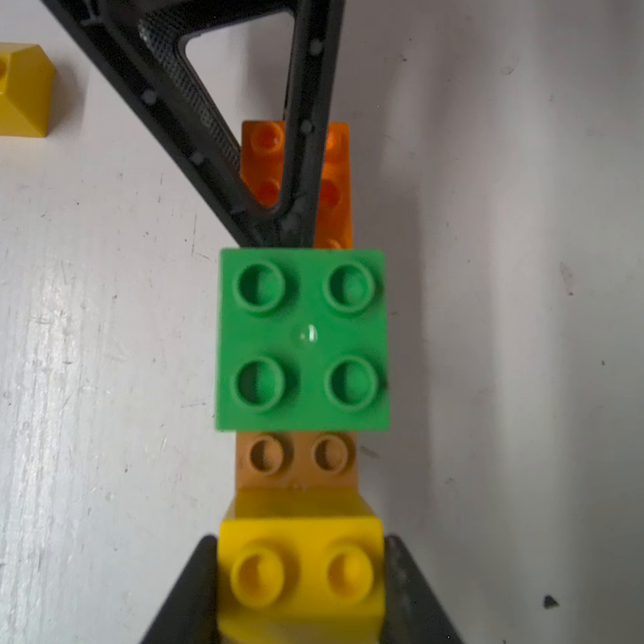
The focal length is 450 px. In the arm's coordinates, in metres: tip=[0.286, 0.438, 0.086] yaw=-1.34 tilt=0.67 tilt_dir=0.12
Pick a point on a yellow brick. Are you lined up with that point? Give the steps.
Yellow brick: at (302, 588)
Where the gripper would land if it went straight down: (298, 558)
Error right in the picture ≈ -0.001 m
Error up in the picture ≈ 0.000 m
Picture right, in the arm's axes = (cos(yaw), sin(yaw)) = (cos(-1.34), sin(-1.34)) = (0.229, -0.973)
Picture up, in the arm's axes = (-sin(yaw), cos(yaw)) = (0.973, 0.229)
Move = error right × picture right + error up × picture up = -0.001 × (0.229, -0.973) + 0.000 × (0.973, 0.229) = (0.000, 0.001) m
Target = tip + move = (0.286, 0.438) + (0.000, 0.001) = (0.286, 0.439) m
Length of the move = √(0.000² + 0.001²) = 0.001 m
Lined up (within 0.02 m)? 0.001 < 0.02, so yes
